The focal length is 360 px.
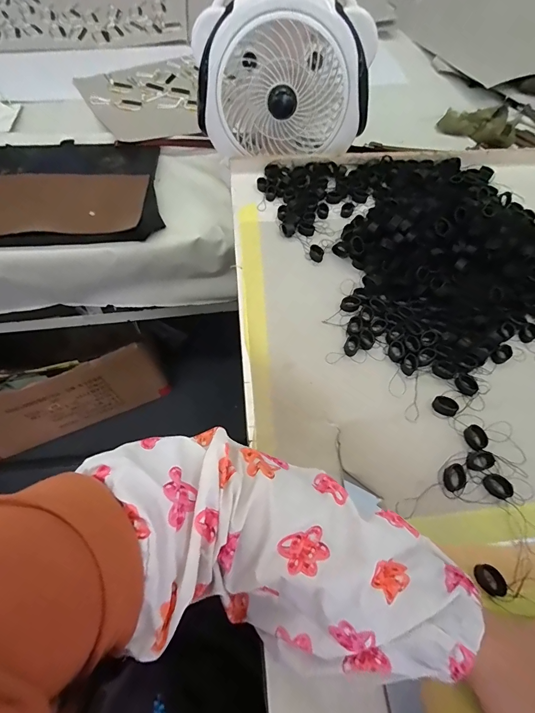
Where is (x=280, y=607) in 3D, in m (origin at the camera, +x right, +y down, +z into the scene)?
(0.008, 0.158, 0.229)

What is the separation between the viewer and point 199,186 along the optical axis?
2.042ft

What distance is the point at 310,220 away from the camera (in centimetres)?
46.5

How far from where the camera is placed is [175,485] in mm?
215

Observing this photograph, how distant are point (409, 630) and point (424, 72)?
1.108 meters

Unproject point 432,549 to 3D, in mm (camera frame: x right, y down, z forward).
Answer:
(110, 129, 243)

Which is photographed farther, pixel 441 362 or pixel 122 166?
pixel 122 166

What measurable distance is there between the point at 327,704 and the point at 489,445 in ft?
0.742

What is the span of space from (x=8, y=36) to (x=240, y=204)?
1021mm

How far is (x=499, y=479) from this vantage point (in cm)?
30.0

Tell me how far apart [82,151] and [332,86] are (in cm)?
47.4

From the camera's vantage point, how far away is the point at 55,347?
4.308ft

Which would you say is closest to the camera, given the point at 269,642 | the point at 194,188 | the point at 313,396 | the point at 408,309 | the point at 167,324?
the point at 269,642

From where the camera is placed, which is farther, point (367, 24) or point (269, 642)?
point (367, 24)

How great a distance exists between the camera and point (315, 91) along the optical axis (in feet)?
1.692

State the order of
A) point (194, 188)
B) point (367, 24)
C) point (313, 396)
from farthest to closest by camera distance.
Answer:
point (194, 188)
point (367, 24)
point (313, 396)

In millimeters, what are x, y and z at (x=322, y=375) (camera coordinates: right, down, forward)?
(53, 18, 355)

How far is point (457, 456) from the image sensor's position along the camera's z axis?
0.314m

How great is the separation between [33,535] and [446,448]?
304 millimetres

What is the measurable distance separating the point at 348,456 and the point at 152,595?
184 millimetres

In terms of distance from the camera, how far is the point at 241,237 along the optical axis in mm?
448

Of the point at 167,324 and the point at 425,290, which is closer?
the point at 425,290

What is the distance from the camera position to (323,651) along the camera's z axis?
0.211m
